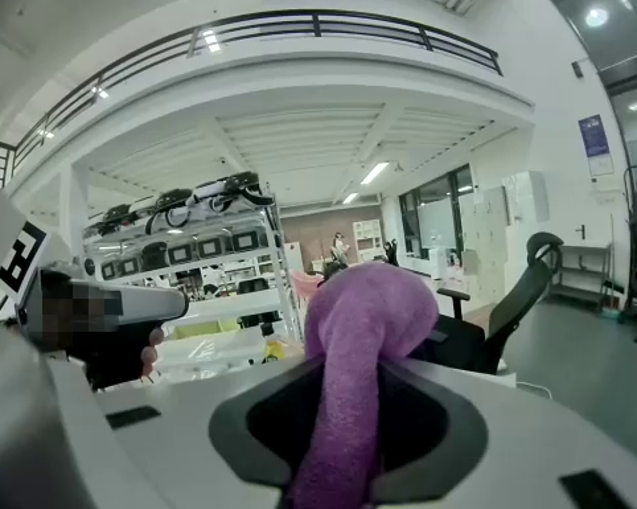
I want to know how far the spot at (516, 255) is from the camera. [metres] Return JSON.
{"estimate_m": 1.794}
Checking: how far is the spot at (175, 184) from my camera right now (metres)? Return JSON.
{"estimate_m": 3.171}
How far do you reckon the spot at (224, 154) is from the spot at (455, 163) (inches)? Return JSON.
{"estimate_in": 153.1}
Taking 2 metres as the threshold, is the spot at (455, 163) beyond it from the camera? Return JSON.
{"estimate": true}
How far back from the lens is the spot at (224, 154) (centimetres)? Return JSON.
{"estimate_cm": 234.2}
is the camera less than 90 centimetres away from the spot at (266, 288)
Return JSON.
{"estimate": false}
